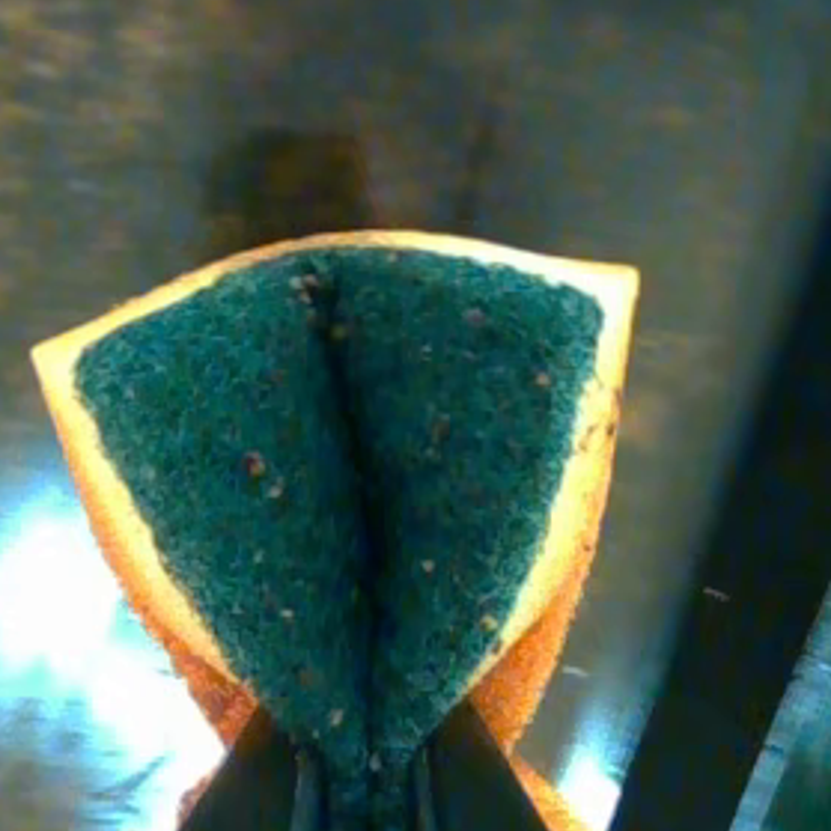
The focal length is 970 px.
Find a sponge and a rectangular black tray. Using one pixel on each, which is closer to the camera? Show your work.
Sponge: at (338, 409), depth ≈ 8.8 cm
Rectangular black tray: at (662, 52), depth ≈ 17.5 cm
Compare the depths: 8.8 < 17.5
Closer to the camera: sponge
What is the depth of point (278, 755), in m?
0.07
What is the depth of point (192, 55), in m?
0.17
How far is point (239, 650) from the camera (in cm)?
7.8
